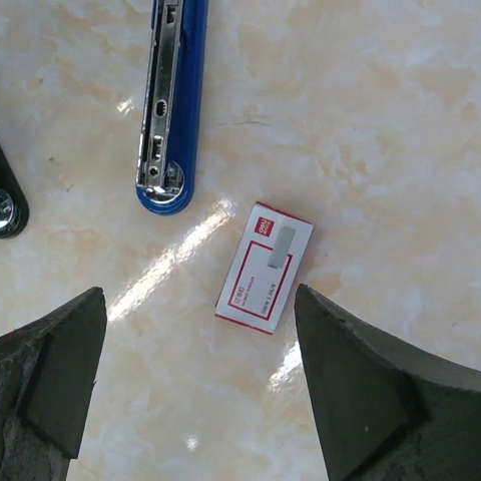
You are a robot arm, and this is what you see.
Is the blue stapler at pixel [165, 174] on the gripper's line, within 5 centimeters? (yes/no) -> Yes.
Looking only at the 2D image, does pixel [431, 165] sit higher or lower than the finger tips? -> Higher.
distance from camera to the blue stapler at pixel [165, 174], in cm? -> 23.4 centimeters.
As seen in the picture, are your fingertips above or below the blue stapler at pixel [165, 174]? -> Below.
